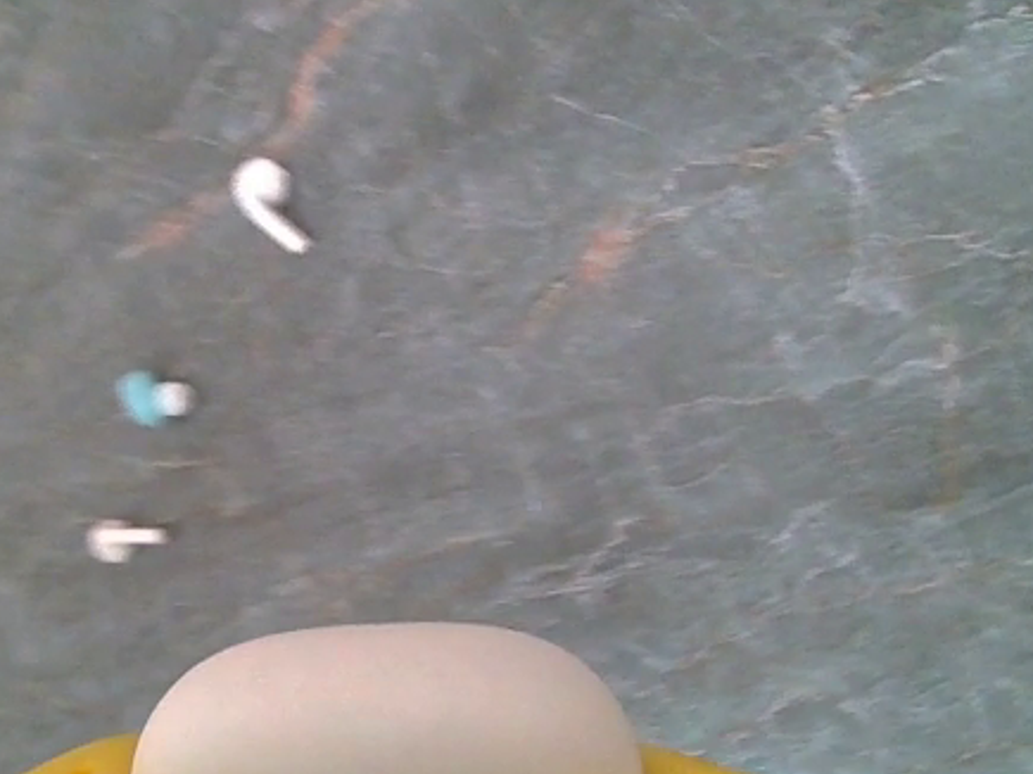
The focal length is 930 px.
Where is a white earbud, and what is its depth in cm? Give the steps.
Position in the image: (260, 186)
Edges: (254, 160), (278, 242)
Apparent span = sqrt((278 - 254)^2 + (242 - 160)^2) = 85 px
Physical span ≈ 2.8 cm
Distance = focal length * physical span / apparent span = 930 * 2.8 / 85 = 30.6 cm
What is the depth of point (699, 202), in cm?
23.1
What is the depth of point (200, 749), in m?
0.07
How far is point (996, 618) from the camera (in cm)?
20.7
